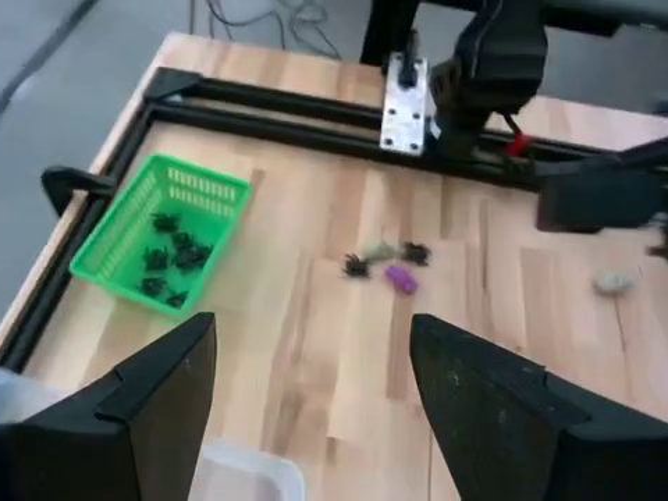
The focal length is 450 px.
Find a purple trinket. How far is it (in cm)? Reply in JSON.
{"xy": [398, 276], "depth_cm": 45.1}
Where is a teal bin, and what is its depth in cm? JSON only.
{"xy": [178, 188], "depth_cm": 48.3}
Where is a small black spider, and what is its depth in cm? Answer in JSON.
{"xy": [355, 265], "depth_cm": 46.3}
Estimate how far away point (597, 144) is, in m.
0.565
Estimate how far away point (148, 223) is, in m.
0.476
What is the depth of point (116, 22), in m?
2.095
